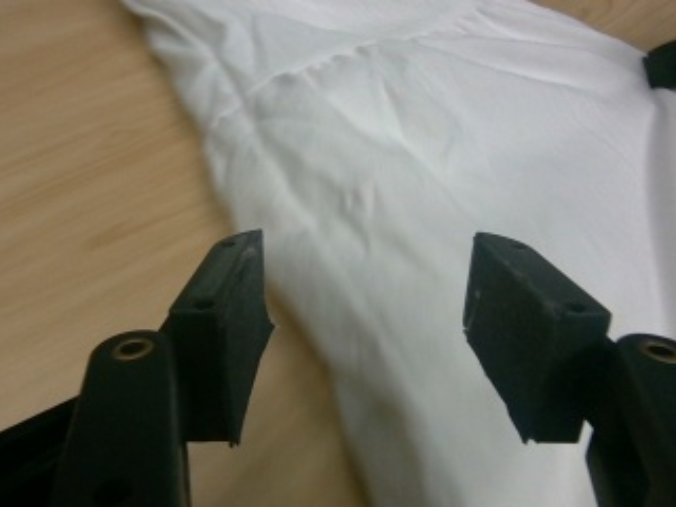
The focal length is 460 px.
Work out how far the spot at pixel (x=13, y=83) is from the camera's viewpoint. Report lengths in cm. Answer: about 25.7 cm
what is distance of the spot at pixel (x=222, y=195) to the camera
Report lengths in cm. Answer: about 21.9 cm
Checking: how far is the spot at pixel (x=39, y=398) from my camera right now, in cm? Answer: about 15.9 cm
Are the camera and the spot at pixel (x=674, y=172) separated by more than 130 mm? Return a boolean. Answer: true
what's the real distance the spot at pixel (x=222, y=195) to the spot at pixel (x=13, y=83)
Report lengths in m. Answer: about 0.154 m
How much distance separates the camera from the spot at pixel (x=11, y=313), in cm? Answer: about 17.6 cm
